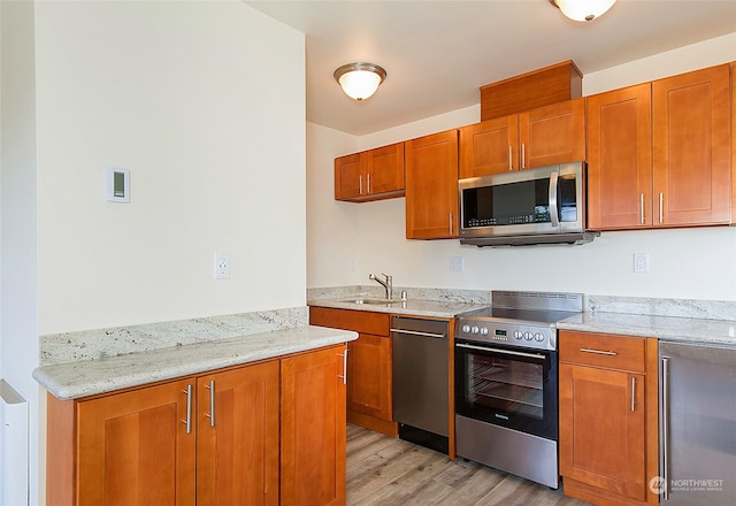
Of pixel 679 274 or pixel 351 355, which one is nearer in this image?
pixel 679 274

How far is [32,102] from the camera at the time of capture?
4.76 feet

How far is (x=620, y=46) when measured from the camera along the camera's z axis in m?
2.41

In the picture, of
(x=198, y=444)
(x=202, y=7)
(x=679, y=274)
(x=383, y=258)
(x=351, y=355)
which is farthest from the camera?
(x=383, y=258)

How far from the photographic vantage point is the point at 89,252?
60.1 inches

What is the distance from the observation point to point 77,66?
151cm

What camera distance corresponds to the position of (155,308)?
1.70 m

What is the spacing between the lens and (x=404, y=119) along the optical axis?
3691 mm

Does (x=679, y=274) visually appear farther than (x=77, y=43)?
Yes

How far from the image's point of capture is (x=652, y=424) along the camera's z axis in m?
1.99

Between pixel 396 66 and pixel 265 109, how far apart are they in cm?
100

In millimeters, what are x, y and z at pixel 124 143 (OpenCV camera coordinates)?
(-952, -430, 1622)

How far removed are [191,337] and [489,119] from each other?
7.82 feet

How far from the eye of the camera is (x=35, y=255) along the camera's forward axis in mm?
1438

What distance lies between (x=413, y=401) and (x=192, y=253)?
71.9 inches

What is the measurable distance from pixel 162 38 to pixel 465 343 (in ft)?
7.41

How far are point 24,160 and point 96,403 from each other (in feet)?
3.19

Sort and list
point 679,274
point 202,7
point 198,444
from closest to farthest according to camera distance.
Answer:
point 198,444
point 202,7
point 679,274

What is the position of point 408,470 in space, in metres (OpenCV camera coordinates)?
(0.25, 1.34, 2.54)

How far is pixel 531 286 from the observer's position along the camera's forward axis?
299 cm

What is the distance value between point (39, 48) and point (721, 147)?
2.95 meters

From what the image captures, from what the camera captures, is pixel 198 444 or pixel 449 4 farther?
pixel 449 4

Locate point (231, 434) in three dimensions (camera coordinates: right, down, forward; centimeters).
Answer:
(-51, 68, 157)
